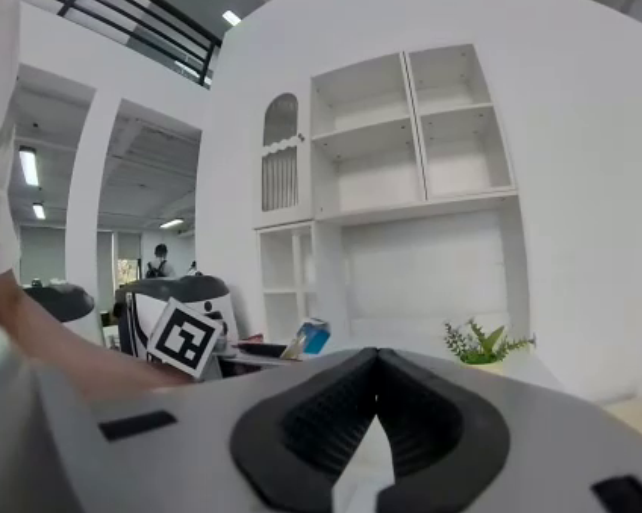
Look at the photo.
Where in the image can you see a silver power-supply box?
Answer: The camera can't see the silver power-supply box from here.
What distance separates point (243, 76) from the camera? Round it. Answer in a sentence.
Answer: From the viewpoint of this photo, point (243, 76) is 162 centimeters away.
Any box in view? Yes or no?
Answer: Yes.
Judging by depth only, is point (256, 149) nearer to the viewer than point (252, 368)? Yes or no?
Answer: No.
